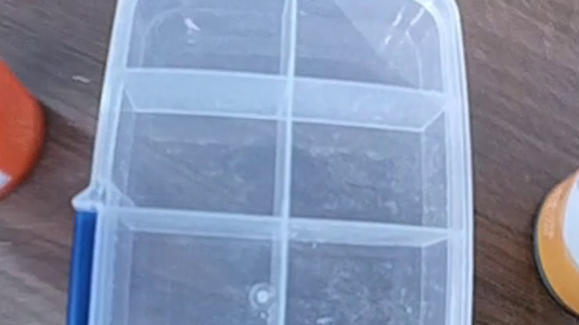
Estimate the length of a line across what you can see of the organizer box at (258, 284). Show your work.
Physical size ≈ 6.6 cm
Opposite edges: (71, 277), (472, 294)
Size in the image = √((472 - 71)² + (294 - 277)²) = 401 px
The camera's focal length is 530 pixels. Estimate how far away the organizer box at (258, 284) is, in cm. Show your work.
Depth = focal length × physical size / size in the image = 530 × 6.6 / 401 = 8.7 cm
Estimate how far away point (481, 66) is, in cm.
19.0
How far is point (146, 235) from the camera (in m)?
0.09
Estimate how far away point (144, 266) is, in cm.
8.8
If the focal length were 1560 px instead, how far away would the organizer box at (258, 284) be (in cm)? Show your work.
Depth = focal length × physical size / size in the image = 1560 × 6.6 / 401 = 25.7 cm
